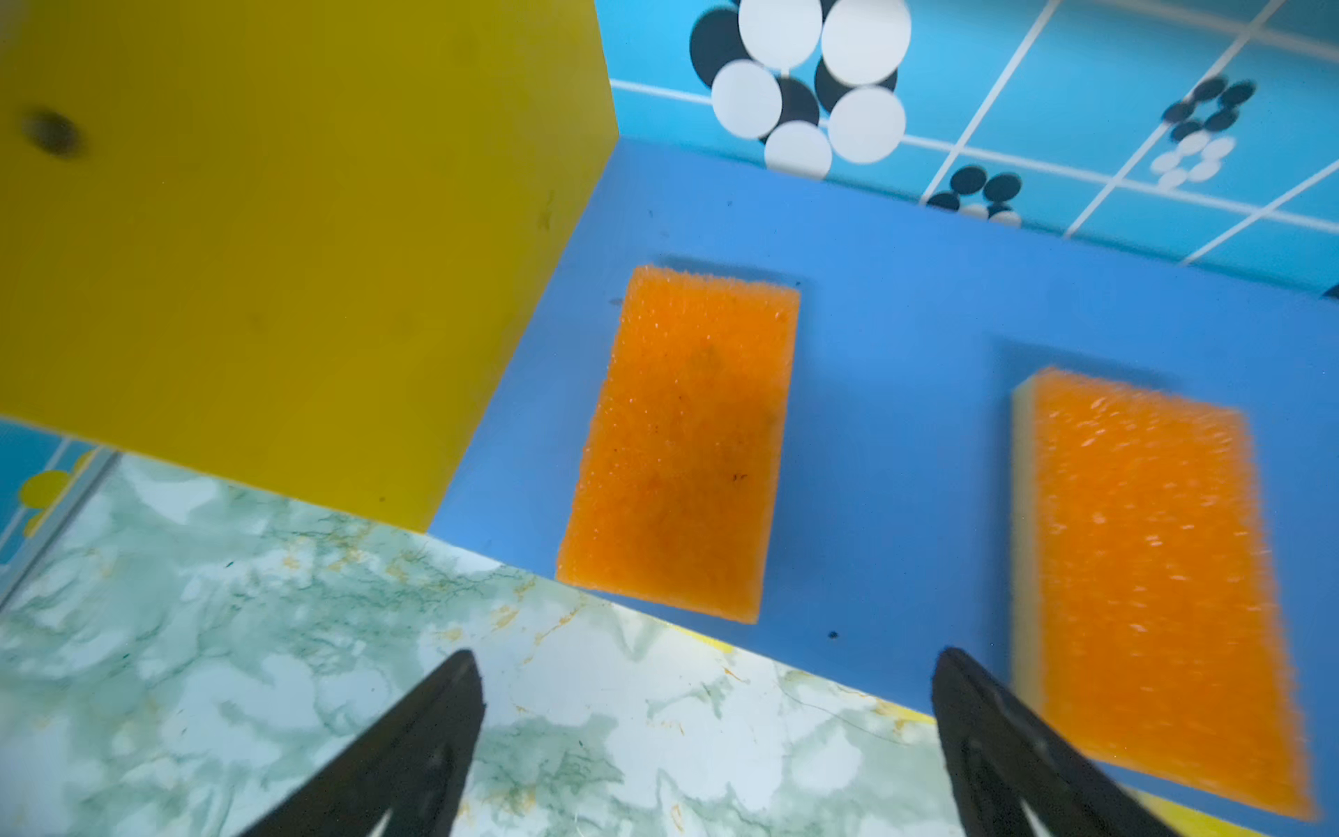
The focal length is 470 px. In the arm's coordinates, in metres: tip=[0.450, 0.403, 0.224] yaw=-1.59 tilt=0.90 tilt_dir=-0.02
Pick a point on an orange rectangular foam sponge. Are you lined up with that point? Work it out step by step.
Orange rectangular foam sponge: pixel (681, 463)
Going straight down, the gripper lands at: (693, 658)
Gap right in the image ≈ -0.005 m
Gap up in the image ≈ 0.059 m
Image right, in the arm's axes = (cos(yaw), sin(yaw)) = (cos(-1.59), sin(-1.59)) = (-0.019, -1.000)
Image up, in the arm's axes = (-sin(yaw), cos(yaw)) = (1.000, -0.019)
Move = gap right × image right + gap up × image up = -0.005 × (-0.019, -1.000) + 0.059 × (1.000, -0.019) = (0.059, 0.004) m
Goal = tip + move = (0.450, 0.403) + (0.059, 0.004) = (0.509, 0.407) m
Distance to move = √(0.059² + 0.004²) = 0.059 m
Lined up (within 0.02 m)? 0.059 ≥ 0.02, so no
